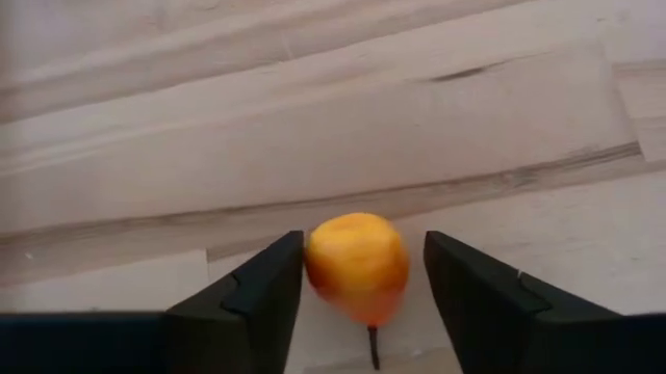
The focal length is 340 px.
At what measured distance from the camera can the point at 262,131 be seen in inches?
4.95

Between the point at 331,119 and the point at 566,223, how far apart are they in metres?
0.087

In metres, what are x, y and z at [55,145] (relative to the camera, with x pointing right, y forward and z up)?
(-0.113, 0.134, 0.018)

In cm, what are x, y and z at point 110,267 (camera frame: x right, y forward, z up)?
(-8.4, 12.5, -2.9)

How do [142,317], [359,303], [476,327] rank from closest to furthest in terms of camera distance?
[142,317] < [476,327] < [359,303]

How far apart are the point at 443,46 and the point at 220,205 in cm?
10.1

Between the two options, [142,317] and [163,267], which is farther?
[163,267]

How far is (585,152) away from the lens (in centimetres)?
11.2

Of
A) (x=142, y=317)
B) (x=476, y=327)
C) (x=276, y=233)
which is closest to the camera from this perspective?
(x=142, y=317)

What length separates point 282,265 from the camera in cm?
8.0

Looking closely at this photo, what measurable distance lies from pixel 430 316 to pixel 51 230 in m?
0.145

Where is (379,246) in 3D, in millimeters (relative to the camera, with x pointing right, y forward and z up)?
(13, 97, -16)

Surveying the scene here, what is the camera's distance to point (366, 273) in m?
0.096

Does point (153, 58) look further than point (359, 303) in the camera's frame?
Yes

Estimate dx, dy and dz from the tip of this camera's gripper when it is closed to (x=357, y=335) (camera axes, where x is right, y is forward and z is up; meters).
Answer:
(-0.003, 0.003, -0.030)

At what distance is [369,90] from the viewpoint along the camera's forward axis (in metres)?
0.123

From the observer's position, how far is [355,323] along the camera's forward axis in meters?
0.113

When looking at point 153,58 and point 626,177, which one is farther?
point 153,58

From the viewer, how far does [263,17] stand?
0.132 meters

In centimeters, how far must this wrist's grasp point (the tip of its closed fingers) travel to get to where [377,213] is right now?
1.4

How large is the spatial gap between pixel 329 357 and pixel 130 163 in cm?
10.4

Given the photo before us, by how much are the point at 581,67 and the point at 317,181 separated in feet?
0.330

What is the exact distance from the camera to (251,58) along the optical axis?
130 mm

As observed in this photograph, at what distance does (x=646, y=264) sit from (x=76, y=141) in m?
0.209

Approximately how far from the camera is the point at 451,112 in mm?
119

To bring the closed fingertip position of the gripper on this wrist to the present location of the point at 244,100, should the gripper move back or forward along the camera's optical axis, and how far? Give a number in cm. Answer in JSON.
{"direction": "forward", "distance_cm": 1.9}

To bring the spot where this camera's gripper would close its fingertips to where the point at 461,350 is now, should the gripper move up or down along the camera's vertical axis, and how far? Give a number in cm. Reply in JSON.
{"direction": "down", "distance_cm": 2.1}
